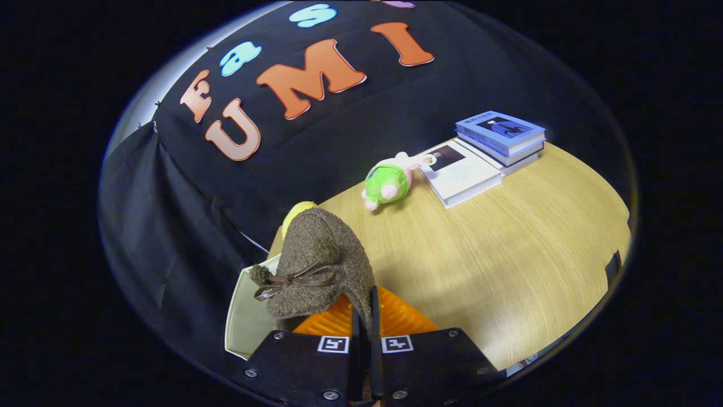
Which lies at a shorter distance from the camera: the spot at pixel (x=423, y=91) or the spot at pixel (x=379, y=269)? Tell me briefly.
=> It's the spot at pixel (x=379, y=269).
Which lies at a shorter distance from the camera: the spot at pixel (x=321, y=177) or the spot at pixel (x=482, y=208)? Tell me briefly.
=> It's the spot at pixel (x=482, y=208).
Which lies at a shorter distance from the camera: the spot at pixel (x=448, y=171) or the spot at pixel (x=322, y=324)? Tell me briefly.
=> It's the spot at pixel (x=322, y=324).
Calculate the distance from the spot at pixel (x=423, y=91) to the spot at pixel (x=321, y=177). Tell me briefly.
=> Around 23.9 in.
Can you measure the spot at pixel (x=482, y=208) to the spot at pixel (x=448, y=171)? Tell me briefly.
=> Roughly 6.1 in.
